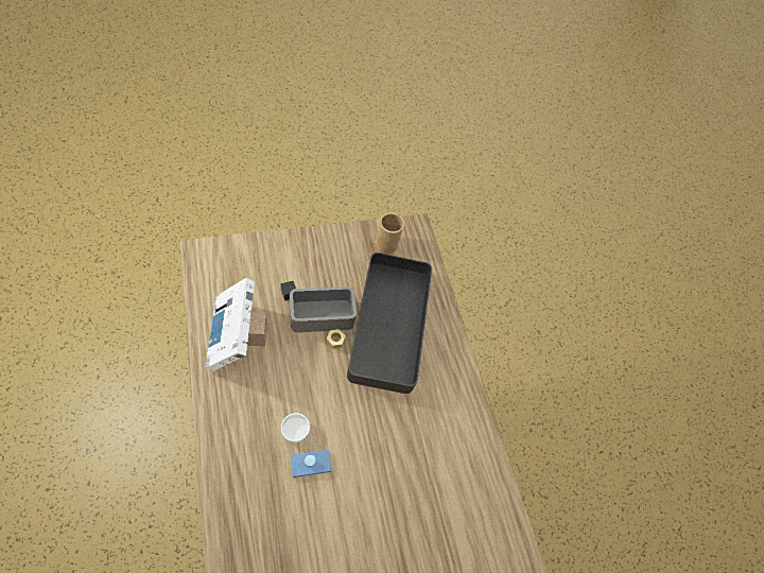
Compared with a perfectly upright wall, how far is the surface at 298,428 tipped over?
~90 deg
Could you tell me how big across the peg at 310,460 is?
~0.018 metres
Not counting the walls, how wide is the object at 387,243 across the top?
~0.046 metres
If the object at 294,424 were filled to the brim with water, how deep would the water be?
~0.016 metres
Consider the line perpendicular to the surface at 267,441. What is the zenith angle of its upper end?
~0 deg
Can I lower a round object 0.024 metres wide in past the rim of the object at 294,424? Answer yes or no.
yes
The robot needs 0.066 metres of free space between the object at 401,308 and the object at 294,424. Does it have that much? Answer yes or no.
yes
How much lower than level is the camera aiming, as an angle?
~59 deg
